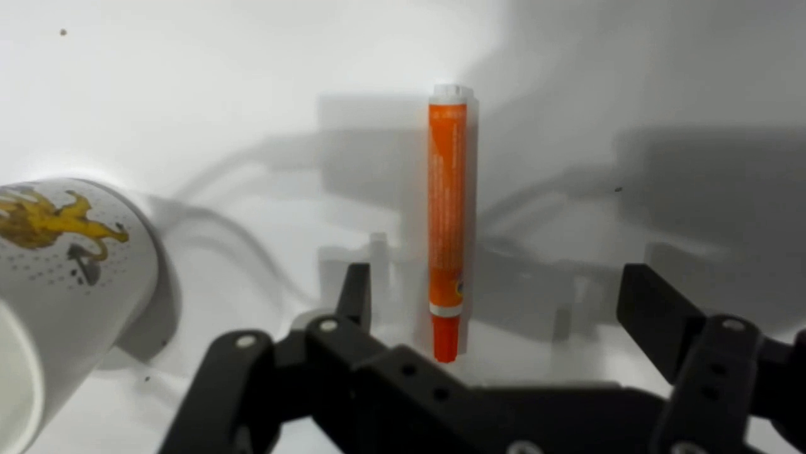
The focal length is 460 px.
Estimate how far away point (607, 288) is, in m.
0.229
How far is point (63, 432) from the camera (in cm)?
26.3
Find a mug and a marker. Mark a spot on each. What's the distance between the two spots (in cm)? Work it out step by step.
Mug: at (77, 243), depth ~ 17.0 cm
Marker: at (449, 101), depth ~ 18.6 cm
Gap in the image plane ~ 14.9 cm
Depth gap = 18.6 - 17.0 = 1.6 cm
Distance = sqrt(gap in the image plane**2 + depth gap**2) = sqrt(14.9**2 + 1.6**2) = 15.0 cm
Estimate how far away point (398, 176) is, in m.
0.209
